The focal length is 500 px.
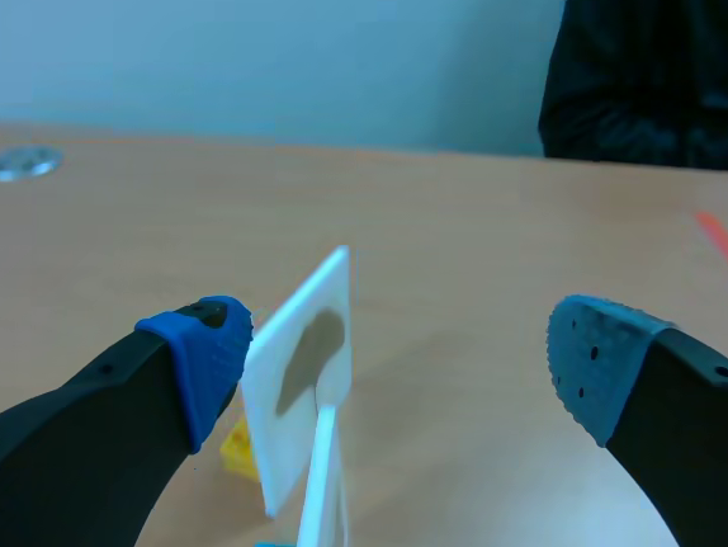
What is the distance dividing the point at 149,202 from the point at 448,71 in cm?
49.7

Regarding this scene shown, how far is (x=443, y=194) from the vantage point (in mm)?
467

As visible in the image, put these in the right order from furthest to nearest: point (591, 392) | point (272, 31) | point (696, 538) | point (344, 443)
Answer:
point (272, 31) → point (344, 443) → point (591, 392) → point (696, 538)

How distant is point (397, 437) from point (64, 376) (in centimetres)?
20.8

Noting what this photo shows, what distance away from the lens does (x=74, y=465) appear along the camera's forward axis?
71 millimetres

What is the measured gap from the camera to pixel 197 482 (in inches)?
9.74

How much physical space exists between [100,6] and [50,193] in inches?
12.52

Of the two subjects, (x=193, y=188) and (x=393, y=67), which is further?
(x=393, y=67)

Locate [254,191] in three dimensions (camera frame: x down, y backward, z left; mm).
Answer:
(-77, -470, 103)

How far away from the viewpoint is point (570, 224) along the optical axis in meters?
0.432

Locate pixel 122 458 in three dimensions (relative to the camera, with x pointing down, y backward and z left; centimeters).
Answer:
(3.1, -8.0, 4.0)

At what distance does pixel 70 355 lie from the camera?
0.314 meters

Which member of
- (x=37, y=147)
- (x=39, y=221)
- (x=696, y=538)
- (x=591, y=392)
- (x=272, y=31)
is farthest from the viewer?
(x=272, y=31)

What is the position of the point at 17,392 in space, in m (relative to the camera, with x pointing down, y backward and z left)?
(0.071, -0.290, 0.207)

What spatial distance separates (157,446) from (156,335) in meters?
0.020

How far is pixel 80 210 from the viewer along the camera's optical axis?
1.460 ft

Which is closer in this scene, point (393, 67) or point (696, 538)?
point (696, 538)

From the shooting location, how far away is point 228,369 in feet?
0.359

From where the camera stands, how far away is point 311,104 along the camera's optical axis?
76.6 cm

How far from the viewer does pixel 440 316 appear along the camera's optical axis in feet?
1.113

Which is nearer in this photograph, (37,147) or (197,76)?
(37,147)

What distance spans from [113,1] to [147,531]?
0.659 metres

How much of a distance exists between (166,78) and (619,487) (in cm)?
72.3
